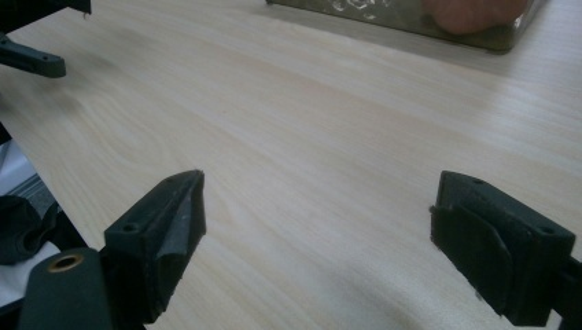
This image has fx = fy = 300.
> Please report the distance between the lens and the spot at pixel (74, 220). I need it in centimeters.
19
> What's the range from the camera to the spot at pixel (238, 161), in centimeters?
20
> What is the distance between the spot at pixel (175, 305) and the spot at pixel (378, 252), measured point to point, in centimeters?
10
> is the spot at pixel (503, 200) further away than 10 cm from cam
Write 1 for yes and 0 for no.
0
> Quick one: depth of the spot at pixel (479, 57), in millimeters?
229
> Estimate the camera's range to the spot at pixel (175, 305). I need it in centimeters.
15
